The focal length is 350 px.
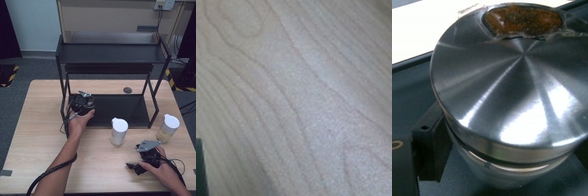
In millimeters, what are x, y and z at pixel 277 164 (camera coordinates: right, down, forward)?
(-6, 25, 134)

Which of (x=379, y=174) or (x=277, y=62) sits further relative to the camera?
(x=277, y=62)

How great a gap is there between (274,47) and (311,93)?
1.21 inches

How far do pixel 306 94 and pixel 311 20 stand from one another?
42mm

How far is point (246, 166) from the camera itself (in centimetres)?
13.5

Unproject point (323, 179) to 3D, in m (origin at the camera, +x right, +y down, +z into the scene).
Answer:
(0.011, 0.030, 0.129)

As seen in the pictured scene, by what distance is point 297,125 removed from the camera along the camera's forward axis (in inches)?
5.62

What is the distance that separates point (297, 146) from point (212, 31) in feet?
0.245

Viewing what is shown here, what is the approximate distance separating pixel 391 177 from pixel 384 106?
3.1 cm

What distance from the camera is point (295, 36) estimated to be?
0.168 metres

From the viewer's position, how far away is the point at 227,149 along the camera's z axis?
0.462 ft

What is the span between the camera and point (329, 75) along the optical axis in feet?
0.504

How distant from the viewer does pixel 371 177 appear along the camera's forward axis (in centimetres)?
12.6

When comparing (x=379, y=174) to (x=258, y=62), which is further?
(x=258, y=62)

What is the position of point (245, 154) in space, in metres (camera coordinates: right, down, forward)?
(-0.018, 0.022, 0.138)

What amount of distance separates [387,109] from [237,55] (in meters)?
0.072

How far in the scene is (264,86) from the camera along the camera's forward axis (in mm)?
155

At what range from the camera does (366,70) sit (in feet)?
0.501

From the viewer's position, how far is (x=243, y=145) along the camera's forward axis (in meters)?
0.141

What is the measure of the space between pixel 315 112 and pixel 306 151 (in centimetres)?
1.8
